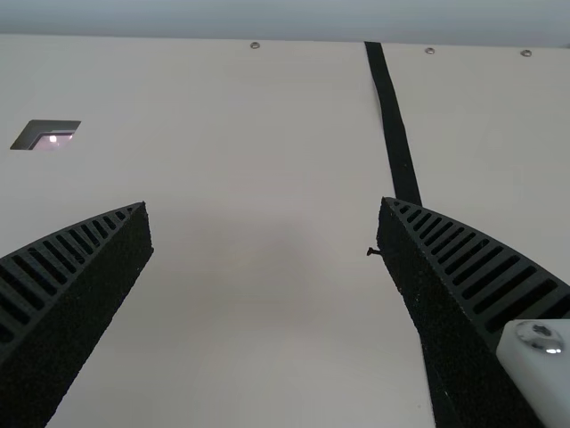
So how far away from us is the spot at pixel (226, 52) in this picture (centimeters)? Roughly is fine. 51 centimeters.
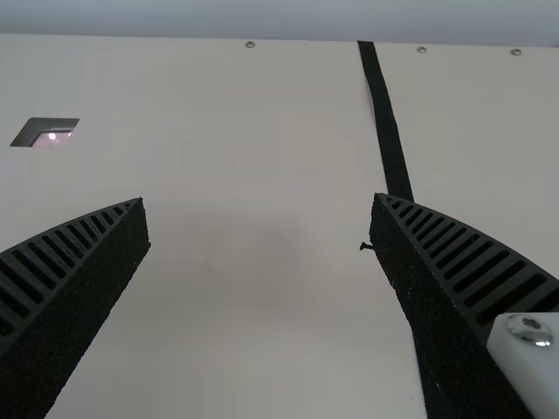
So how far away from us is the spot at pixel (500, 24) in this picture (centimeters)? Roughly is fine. 52 centimeters.
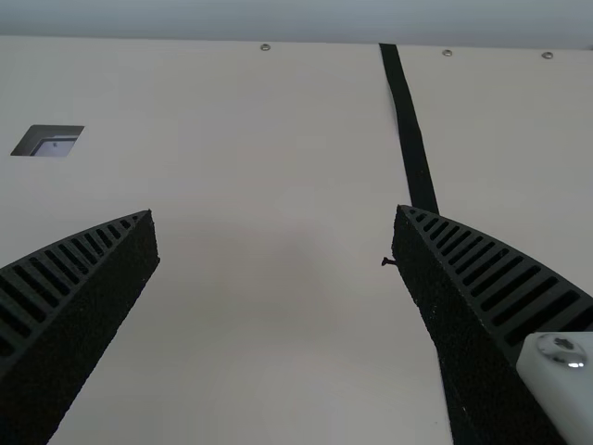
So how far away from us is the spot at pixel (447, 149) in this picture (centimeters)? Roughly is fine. 39 centimeters.
